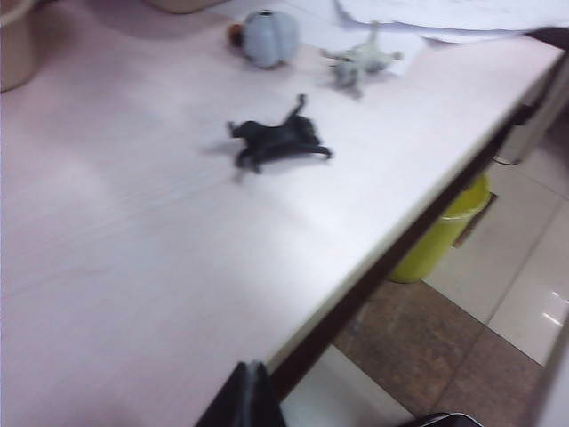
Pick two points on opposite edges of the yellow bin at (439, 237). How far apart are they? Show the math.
Physical size ≈ 30.1 cm
Edge pixels: (402, 282), (487, 182)
Size in the image = √((487 - 402)² + (282 - 182)²) = 131 px
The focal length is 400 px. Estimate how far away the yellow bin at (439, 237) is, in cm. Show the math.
Depth = focal length × physical size / size in the image = 400 × 30.1 / 131 = 91.9 cm
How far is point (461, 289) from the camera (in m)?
0.996
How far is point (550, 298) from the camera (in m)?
0.999
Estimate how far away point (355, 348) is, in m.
0.882
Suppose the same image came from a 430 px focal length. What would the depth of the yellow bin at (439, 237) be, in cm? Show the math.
Depth = focal length × physical size / size in the image = 430 × 30.1 / 131 = 98.8 cm
